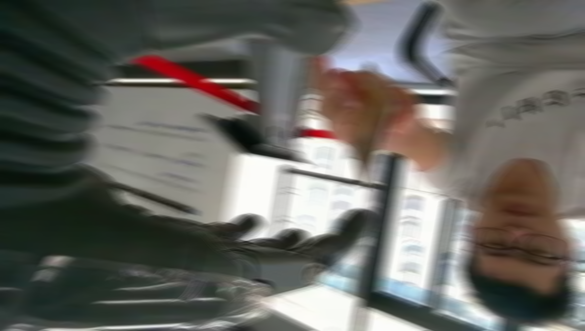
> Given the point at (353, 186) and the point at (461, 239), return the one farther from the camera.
The point at (353, 186) lies farther out.
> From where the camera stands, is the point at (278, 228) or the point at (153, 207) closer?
Looks like the point at (153, 207).
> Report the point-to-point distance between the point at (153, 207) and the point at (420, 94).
Best guess: 3.50 m.
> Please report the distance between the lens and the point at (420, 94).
Somewhere near 3.53 m.
